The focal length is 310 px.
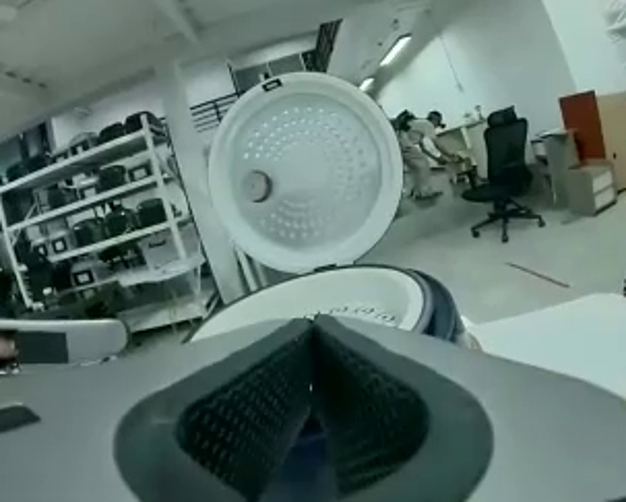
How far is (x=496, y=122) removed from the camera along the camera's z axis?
101.46 inches

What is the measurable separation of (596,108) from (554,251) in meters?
1.378

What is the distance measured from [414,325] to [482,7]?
4029 millimetres

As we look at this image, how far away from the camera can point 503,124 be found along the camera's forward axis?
2.502 m

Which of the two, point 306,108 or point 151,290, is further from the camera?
point 151,290

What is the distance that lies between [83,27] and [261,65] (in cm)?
258.6

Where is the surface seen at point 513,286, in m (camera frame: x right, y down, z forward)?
(1.266, 0.280, 1.850)

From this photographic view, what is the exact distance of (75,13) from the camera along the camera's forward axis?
66.03 inches

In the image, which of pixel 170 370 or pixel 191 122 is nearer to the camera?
pixel 170 370

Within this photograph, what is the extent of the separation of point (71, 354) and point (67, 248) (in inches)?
139.12

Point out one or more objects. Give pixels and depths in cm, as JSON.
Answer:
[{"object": "lid", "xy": [304, 164], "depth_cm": 40.3}]

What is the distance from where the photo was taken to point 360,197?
1.299 feet

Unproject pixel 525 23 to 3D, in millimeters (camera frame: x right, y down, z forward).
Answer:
(2172, -2107, 2168)

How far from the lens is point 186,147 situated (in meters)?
2.947

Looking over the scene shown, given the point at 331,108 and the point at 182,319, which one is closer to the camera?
the point at 331,108

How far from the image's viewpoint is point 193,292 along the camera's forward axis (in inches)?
114.09

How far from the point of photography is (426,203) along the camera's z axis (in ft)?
13.186

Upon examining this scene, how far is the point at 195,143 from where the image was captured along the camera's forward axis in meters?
2.948
